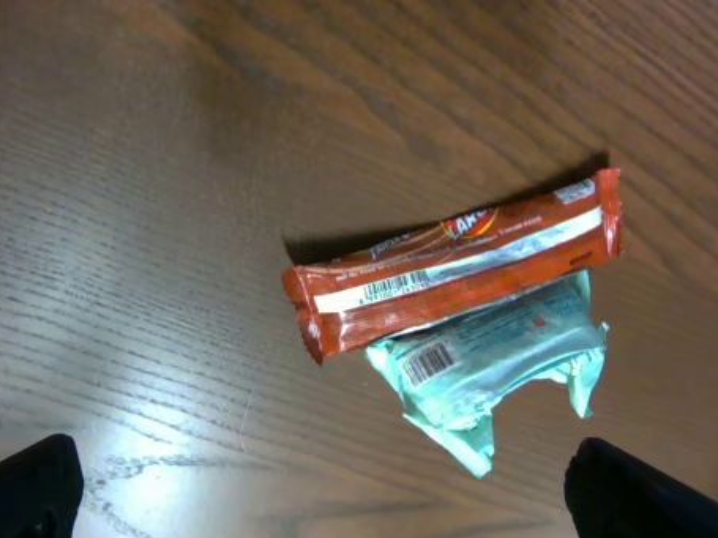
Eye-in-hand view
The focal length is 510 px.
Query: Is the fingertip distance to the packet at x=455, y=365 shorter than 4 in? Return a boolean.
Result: False
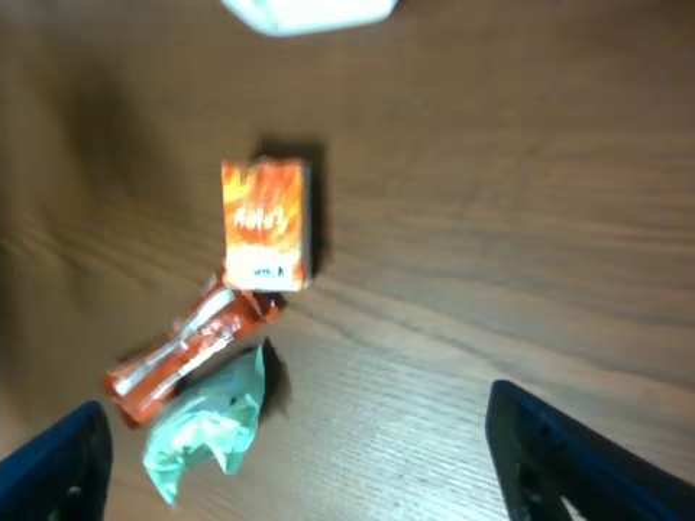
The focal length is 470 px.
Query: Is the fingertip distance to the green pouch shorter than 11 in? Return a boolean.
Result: True
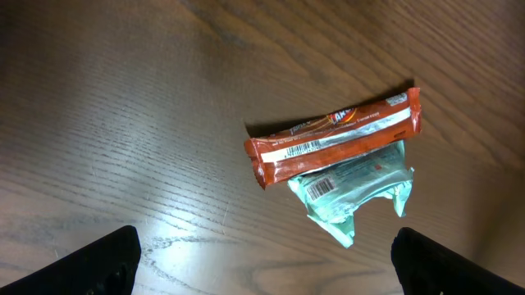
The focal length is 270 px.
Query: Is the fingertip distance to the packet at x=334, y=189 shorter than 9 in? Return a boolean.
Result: True
